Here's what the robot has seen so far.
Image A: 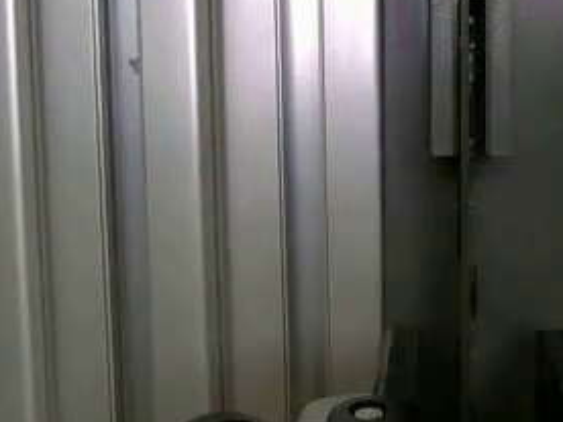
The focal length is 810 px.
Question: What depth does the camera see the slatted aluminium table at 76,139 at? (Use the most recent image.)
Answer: 7.5 inches

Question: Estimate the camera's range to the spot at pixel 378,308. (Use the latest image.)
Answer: 7.3 inches

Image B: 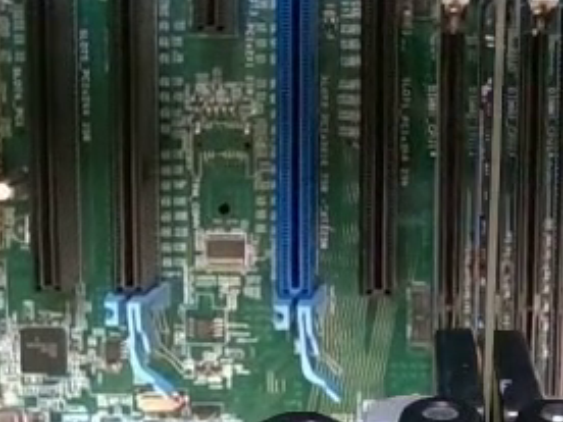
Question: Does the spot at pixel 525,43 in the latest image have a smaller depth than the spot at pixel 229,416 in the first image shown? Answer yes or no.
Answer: no

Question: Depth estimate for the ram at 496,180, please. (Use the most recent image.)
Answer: 7.8 inches

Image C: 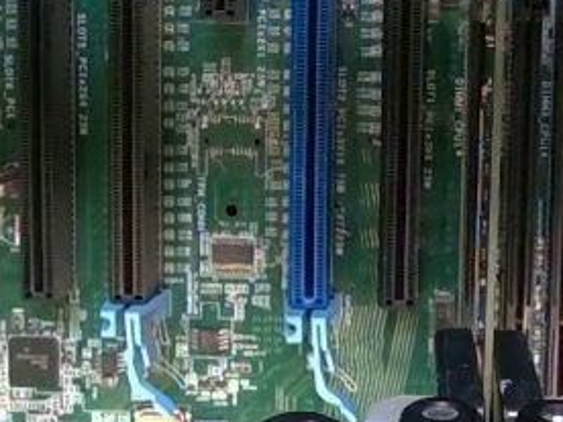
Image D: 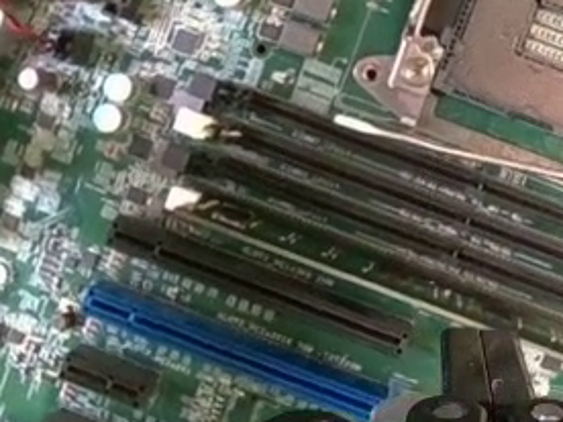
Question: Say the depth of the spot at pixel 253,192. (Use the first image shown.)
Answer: 7.4 inches

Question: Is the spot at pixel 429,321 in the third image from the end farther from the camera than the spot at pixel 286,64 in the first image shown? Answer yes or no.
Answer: yes

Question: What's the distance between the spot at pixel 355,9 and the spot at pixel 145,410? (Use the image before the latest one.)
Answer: 4.3 inches

